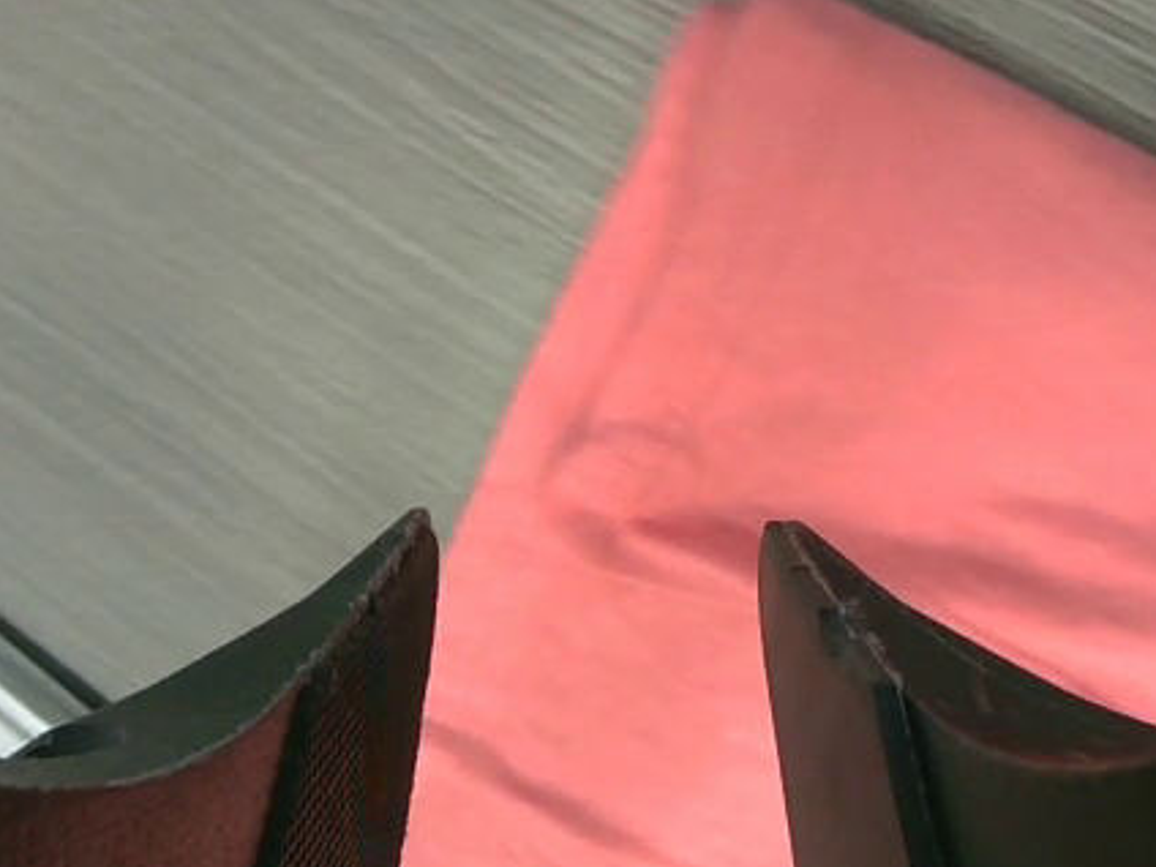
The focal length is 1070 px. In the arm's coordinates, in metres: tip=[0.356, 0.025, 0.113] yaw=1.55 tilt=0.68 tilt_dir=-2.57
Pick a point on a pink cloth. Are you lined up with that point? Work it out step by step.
Pink cloth: pixel (1132, 432)
Spot straight below the gripper: (797, 358)
Offset right in the picture ≈ 0.070 m
Offset up in the picture ≈ -0.007 m
Picture right, in the arm's axes = (cos(yaw), sin(yaw)) = (cos(1.55), sin(1.55)) = (0.021, 1.000)
Picture up, in the arm's axes = (-sin(yaw), cos(yaw)) = (-1.000, 0.021)
Move = offset right * picture right + offset up * picture up = 0.070 * (0.021, 1.000) + (-0.007) * (-1.000, 0.021) = (0.008, 0.070) m
Target = tip + move = (0.356, 0.025) + (0.008, 0.070) = (0.364, 0.095) m
Distance to move = sqrt(0.008^2 + 0.070^2) = 0.070 m
Lined up (within 0.02 m)? 0.070 >= 0.02, so no
